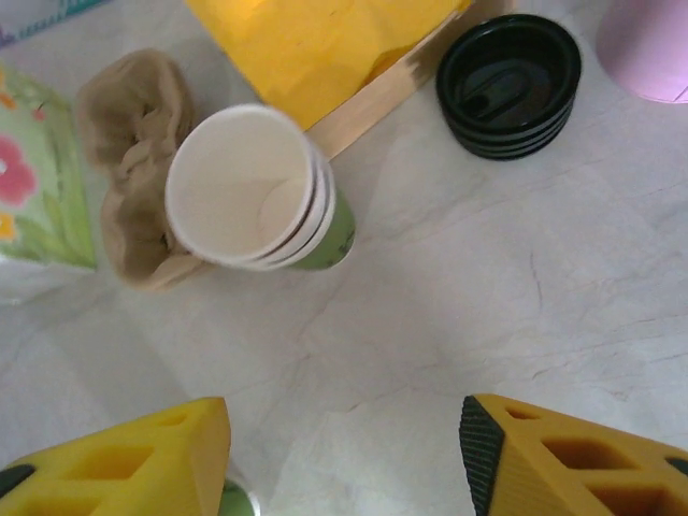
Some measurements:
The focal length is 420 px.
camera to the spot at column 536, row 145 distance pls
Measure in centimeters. 29.5 centimeters
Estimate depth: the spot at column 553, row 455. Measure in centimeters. 6.6 centimeters
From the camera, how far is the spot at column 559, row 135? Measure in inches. 12.5 inches
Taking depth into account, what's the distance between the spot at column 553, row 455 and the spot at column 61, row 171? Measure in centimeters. 48.7 centimeters
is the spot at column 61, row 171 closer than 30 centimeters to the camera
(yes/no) no
